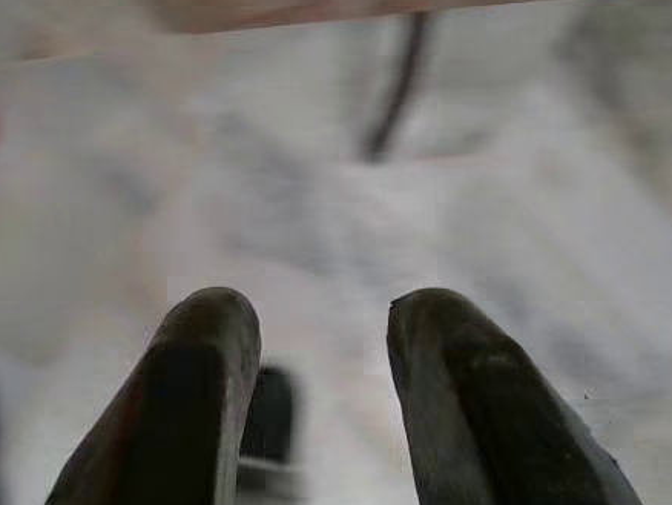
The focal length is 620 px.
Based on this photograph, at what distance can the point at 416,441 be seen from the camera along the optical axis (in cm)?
9.0

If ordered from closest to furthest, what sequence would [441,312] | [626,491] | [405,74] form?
[626,491] → [441,312] → [405,74]

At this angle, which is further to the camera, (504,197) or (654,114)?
(654,114)

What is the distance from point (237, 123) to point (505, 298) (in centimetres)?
33.5

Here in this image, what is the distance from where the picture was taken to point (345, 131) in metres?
0.650

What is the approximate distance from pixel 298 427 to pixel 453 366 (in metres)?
0.579

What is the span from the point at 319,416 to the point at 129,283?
0.240 meters

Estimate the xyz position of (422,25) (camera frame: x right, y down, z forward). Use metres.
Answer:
(0.070, -0.187, 0.520)

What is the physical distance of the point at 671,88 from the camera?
862mm

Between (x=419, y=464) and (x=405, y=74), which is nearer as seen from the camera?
(x=419, y=464)

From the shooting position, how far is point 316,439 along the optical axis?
0.624 metres

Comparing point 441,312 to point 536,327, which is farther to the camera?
point 536,327

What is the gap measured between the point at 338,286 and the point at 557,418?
1.894 feet

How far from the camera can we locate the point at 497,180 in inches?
26.55

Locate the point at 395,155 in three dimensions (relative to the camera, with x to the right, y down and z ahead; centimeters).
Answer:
(6.0, -10.0, 65.4)

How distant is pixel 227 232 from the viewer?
635 millimetres

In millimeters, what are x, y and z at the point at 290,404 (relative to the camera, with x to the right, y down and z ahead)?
(-48, 156, 627)

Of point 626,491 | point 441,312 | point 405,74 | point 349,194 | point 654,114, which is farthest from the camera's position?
point 654,114

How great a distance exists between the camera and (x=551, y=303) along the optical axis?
66.6 cm

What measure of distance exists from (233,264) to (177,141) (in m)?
0.142

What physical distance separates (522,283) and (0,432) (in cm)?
56.1

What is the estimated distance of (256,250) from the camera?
636 millimetres

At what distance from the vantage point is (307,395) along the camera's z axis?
0.629m
